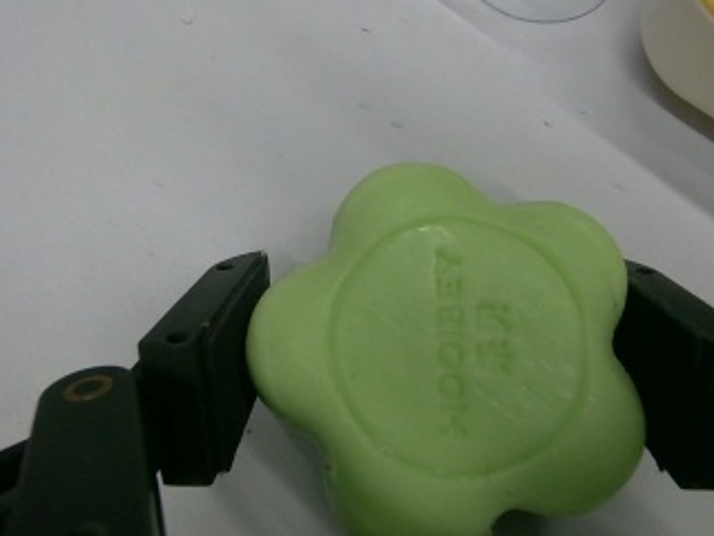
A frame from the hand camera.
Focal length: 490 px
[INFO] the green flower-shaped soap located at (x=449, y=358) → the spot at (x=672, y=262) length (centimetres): 8
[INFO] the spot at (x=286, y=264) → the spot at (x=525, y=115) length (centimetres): 7
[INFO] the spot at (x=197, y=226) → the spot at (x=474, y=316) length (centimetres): 8
